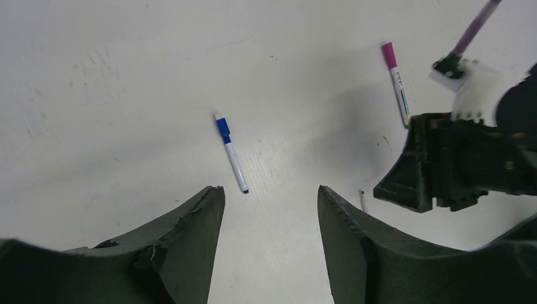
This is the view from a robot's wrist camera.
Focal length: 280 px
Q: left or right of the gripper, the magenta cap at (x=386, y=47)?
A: right
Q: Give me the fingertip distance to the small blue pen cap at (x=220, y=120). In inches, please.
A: 8.9
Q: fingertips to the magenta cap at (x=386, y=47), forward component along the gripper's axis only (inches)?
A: 12.6
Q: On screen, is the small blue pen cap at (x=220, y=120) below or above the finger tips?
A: above
